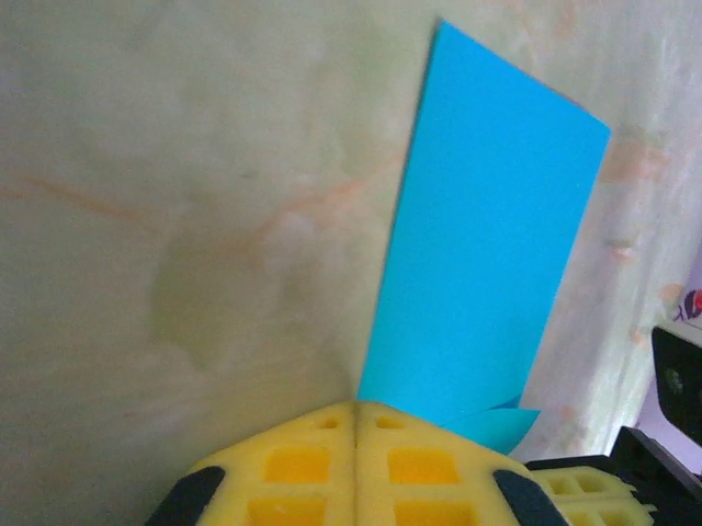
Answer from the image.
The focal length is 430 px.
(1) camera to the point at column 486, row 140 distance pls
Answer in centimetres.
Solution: Approximately 10.3 centimetres.
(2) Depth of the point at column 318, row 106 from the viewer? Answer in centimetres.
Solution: Approximately 6.5 centimetres.
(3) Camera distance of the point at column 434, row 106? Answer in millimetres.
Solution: Approximately 85 millimetres.
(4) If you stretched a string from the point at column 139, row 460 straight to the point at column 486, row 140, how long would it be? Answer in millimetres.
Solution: Approximately 95 millimetres.
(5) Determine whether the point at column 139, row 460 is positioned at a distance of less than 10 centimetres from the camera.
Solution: Yes.
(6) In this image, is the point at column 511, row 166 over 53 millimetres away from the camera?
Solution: Yes.
